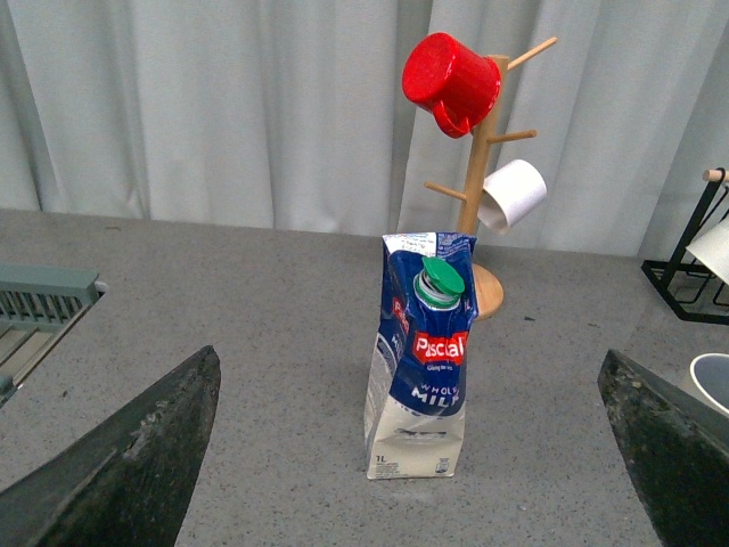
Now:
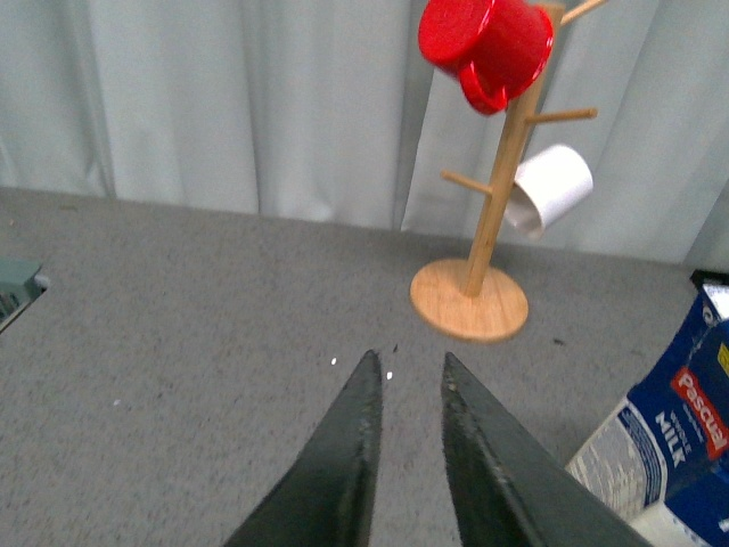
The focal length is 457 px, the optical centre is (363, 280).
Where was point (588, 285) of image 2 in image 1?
[554, 275]
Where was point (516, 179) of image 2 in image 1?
[484, 187]
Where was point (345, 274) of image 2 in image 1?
[350, 272]
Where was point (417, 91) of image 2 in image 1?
[404, 121]
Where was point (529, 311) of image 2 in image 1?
[504, 296]
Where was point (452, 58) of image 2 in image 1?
[427, 98]
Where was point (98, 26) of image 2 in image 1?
[144, 79]
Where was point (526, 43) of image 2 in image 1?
[481, 85]
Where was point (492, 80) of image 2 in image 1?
[458, 112]
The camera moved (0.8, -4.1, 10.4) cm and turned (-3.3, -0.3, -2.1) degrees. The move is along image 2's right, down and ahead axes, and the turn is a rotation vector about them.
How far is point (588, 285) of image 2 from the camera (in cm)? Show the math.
Match in image 1: (554, 275)
Lens distortion: small
Without the rotation = (554, 275) rotated by (3.3, 0.3, 2.1) degrees = (558, 256)
Shift in x = 558 − 588 = -30 px
Pixels from centre = 558 − 363 = 195 px
Depth = (focal length × move right − pixels from centre × move ahead) ÷ shift = (457 × 0.8 − 195 × 10.4) ÷ (-30) = (365.6 − 2028) ÷ (-30) = -1662.4 ÷ (-30) = 55.4 cm
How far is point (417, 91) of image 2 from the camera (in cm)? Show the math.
Match in image 1: (404, 121)
Lens distortion: small
Without the rotation = (404, 121) rotated by (3.3, 0.3, 2.1) degrees = (414, 92)
Shift in x = 414 − 417 = -3 px, too small to triangulate
Estimated depth ≈ 52.0 cm
